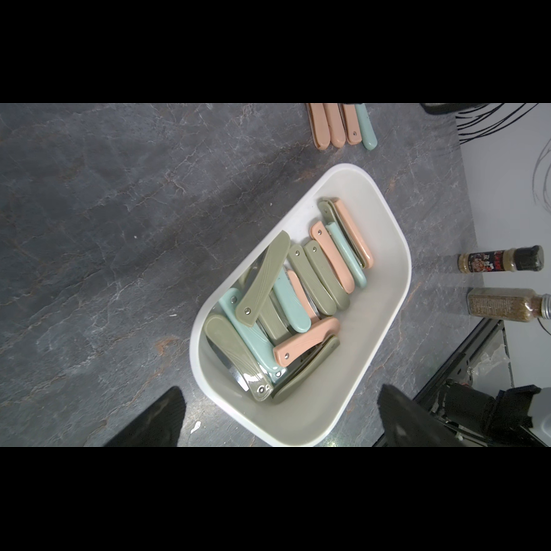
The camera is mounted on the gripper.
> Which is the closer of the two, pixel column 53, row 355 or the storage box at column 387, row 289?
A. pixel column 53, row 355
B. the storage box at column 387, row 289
A
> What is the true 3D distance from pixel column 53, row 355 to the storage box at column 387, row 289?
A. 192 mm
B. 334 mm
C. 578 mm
B
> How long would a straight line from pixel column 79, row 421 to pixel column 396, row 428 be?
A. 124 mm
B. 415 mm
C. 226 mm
C
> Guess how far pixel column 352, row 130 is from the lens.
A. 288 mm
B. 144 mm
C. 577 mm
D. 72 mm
A
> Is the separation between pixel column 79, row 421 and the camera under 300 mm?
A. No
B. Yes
B
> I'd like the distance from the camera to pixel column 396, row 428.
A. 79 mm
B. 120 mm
A
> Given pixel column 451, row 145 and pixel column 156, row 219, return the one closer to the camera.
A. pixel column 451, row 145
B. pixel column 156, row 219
B
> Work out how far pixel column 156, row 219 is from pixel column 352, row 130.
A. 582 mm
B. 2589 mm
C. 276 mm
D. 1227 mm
C
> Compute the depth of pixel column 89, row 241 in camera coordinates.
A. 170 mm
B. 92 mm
A
